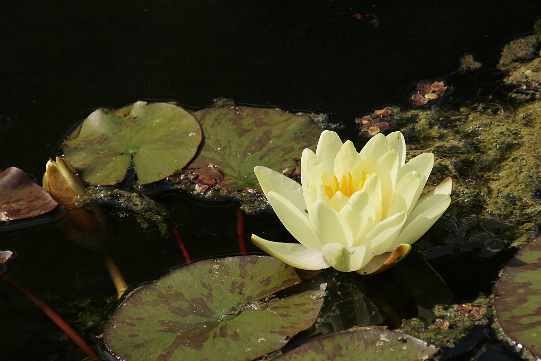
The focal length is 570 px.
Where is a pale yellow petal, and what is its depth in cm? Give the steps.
Pixel: (293, 254)
Edges: (250, 240), (329, 266)
Size in pixels = sqrt((329 - 250)^2 + (266 - 240)^2) = 83 px
True size: about 4.6 cm
Distance = focal length * true size / size in pixels = 570 * 4.6 / 83 = 31.6 cm
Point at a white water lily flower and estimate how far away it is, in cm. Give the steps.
Pixel: (352, 203)
Edges: (253, 235), (450, 181)
Size in pixels = sqrt((450 - 253)^2 + (235 - 181)^2) = 204 px
True size: about 10.9 cm
Distance = focal length * true size / size in pixels = 570 * 10.9 / 204 = 30.5 cm
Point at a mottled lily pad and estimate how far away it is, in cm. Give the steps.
Pixel: (211, 316)
Edges: (106, 338), (321, 291)
Size in pixels = sqrt((321 - 106)^2 + (338 - 291)^2) = 220 px
True size: about 11.5 cm
Distance = focal length * true size / size in pixels = 570 * 11.5 / 220 = 29.8 cm
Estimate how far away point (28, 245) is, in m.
0.362
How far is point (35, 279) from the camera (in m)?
0.341
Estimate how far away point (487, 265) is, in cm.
32.2
